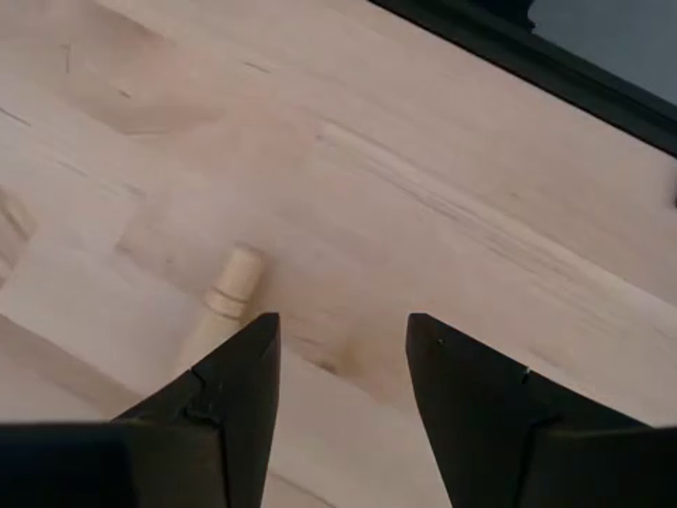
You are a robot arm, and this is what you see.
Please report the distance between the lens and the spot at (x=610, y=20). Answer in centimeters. 21.6 cm
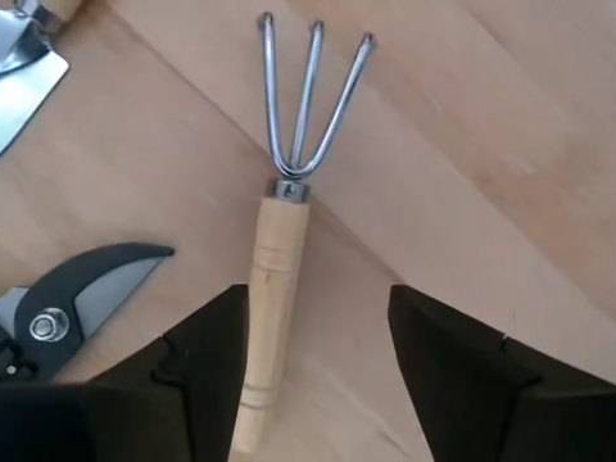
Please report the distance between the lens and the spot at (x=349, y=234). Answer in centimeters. 16.2 cm
